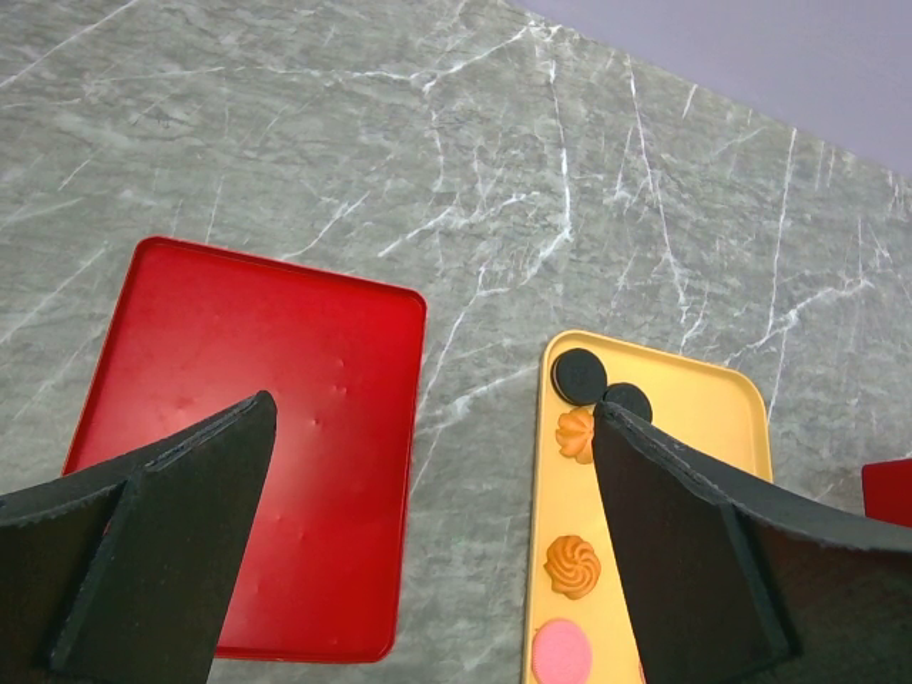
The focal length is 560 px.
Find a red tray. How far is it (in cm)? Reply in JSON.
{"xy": [214, 327], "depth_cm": 37.0}
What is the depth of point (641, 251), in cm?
52.3
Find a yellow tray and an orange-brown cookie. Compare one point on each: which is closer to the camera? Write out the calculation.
Yellow tray: pixel (707, 405), depth ~ 48.4 cm
Orange-brown cookie: pixel (574, 569), depth ~ 38.7 cm
Depths: 38.7 < 48.4
Closer to the camera: orange-brown cookie
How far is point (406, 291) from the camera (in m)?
0.42
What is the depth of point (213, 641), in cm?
11.4
